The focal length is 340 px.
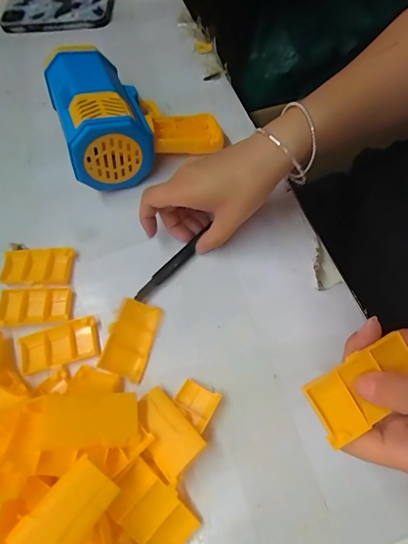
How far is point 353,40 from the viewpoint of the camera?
2.755ft

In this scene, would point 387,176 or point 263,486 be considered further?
point 387,176

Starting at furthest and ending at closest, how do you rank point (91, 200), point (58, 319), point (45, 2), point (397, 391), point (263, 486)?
point (45, 2) → point (91, 200) → point (58, 319) → point (263, 486) → point (397, 391)

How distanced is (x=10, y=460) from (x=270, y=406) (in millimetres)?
178

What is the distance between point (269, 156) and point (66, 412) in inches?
9.35

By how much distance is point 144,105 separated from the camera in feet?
1.316

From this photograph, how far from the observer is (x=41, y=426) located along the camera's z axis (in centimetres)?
22.1

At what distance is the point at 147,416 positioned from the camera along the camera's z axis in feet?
0.829

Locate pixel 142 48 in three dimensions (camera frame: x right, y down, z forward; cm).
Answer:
(-8.6, -31.6, 50.2)

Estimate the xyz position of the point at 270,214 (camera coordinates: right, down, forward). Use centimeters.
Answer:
(6.6, -5.6, 33.1)

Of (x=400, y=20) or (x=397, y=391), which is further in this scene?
(x=400, y=20)

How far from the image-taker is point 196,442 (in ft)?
0.769

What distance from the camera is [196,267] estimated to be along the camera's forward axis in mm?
324

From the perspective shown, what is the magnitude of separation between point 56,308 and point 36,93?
32.8 cm

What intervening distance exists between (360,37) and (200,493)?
102.1cm

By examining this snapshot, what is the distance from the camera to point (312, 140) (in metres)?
0.268

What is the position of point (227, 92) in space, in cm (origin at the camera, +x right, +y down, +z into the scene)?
(3.1, -23.0, 44.6)

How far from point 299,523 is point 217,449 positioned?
0.241ft

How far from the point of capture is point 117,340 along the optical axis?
282 mm

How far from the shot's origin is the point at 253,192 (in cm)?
27.5

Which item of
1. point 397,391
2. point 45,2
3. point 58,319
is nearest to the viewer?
point 397,391

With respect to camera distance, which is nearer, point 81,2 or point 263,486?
point 263,486

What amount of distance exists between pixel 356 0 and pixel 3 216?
2.975ft
